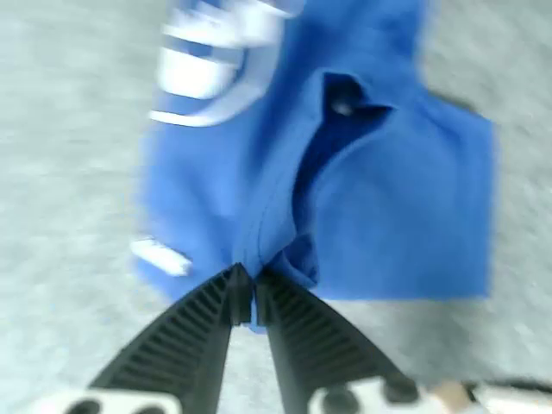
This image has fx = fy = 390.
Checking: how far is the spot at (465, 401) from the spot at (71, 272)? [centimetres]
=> 28.1 centimetres
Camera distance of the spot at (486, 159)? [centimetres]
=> 20.6 centimetres
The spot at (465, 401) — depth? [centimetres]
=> 24.8 centimetres
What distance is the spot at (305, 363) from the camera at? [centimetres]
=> 8.7 centimetres
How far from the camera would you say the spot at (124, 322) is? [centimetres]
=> 28.4 centimetres
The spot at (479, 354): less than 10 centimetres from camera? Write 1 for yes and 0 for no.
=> 0
